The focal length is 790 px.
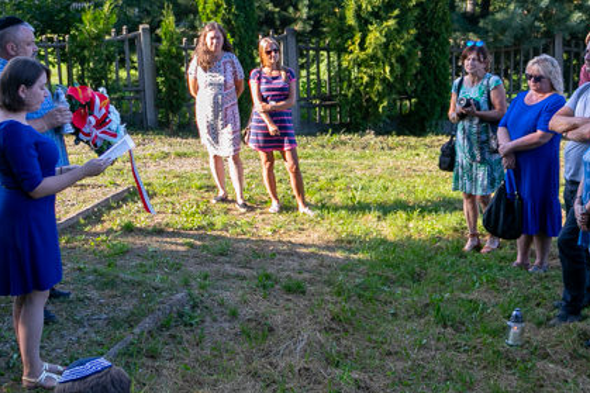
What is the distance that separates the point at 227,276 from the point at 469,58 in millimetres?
2973

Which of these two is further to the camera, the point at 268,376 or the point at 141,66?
the point at 141,66

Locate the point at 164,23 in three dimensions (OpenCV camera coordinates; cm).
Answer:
(-258, -339, 1556)

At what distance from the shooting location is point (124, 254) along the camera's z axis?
7214 mm

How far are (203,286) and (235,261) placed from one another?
868 millimetres

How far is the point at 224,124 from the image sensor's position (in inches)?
342

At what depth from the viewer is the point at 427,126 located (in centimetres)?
1629

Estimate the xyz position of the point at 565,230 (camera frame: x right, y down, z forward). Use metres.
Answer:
(1.95, 0.25, 5.87)

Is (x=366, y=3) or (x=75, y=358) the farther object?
(x=366, y=3)

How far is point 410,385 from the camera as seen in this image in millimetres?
4930

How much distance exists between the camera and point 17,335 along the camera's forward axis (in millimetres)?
4841

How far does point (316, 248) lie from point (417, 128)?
9084 mm

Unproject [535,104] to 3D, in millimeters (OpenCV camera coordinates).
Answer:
(1910, -725, 6487)

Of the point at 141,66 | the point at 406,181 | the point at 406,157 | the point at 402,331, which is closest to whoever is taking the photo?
the point at 402,331

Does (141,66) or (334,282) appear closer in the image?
(334,282)

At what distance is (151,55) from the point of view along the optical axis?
616 inches

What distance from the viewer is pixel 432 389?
16.0 ft

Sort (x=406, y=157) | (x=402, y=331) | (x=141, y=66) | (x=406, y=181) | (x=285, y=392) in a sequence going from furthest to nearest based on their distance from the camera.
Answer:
(x=141, y=66), (x=406, y=157), (x=406, y=181), (x=402, y=331), (x=285, y=392)

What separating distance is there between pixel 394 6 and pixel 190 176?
6.88 meters

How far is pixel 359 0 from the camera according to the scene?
15637 millimetres

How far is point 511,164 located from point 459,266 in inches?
41.8

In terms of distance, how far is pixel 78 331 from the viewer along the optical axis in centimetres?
544

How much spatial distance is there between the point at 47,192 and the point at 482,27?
54.7 feet
